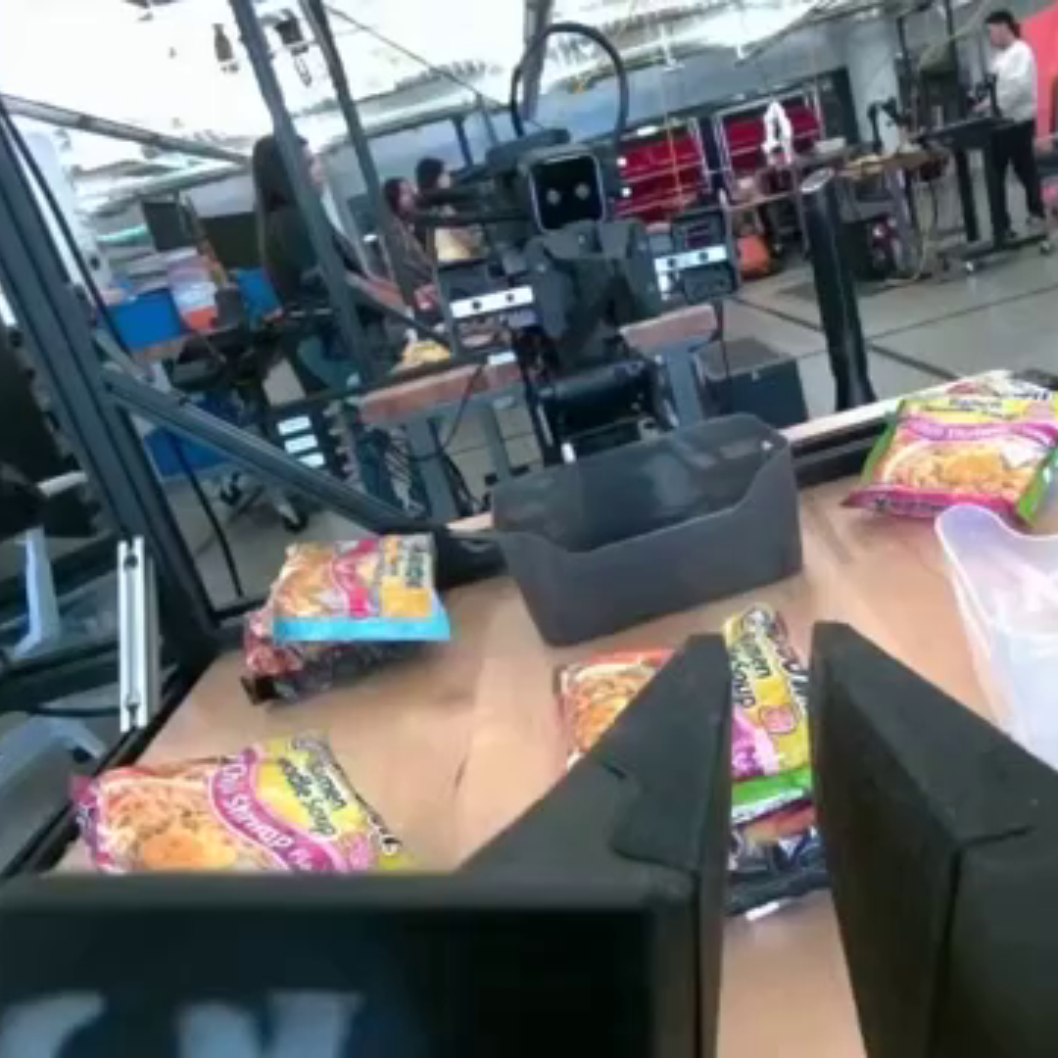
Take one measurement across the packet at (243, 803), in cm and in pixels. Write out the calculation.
Actual size ≈ 11.1 cm
Edge pixels: (77, 803), (365, 803)
Size in pixels = 365 - 77 = 288 px
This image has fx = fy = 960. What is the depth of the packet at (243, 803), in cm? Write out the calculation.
Depth = focal length * actual size / size in pixels = 960 * 11.1 / 288 = 37.0 cm
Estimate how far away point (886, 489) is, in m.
0.64
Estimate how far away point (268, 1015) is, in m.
0.04
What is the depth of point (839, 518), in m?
0.68
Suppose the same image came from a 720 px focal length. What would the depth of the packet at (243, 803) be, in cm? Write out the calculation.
Depth = focal length * actual size / size in pixels = 720 * 11.1 / 288 = 27.8 cm
